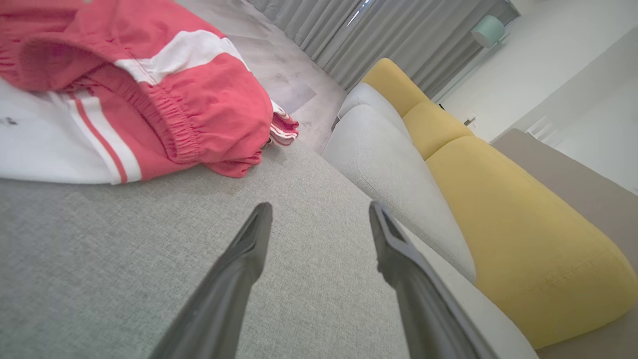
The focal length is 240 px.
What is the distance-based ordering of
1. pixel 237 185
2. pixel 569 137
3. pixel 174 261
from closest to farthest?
pixel 174 261 < pixel 237 185 < pixel 569 137

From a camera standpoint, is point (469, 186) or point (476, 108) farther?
point (476, 108)

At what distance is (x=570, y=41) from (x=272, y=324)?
2721 mm

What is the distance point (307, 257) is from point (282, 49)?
9.176ft

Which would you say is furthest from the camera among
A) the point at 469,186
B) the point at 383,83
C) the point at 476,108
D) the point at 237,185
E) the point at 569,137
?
the point at 383,83

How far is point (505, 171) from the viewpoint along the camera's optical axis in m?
1.049

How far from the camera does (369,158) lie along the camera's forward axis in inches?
28.98

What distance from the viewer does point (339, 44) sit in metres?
3.257

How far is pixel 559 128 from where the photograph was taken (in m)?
1.566

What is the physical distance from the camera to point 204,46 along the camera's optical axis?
21.6cm

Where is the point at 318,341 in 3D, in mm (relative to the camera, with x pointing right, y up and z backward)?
(0, -117, -186)

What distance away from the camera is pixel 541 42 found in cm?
202.3

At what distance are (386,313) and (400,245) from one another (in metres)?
0.207

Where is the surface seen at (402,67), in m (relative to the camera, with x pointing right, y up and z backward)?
(1.136, 1.670, -3.284)

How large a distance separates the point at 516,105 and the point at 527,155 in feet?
1.940

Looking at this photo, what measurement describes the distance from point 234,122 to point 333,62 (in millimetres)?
3617

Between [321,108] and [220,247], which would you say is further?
[321,108]

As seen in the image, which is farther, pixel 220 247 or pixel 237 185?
pixel 237 185

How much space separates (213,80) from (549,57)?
2617 millimetres

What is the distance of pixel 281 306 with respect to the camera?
185 millimetres

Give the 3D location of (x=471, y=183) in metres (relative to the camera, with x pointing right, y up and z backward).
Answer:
(0.722, 0.033, -1.144)

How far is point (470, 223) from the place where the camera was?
980 millimetres

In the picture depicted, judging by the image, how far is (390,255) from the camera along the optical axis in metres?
0.082
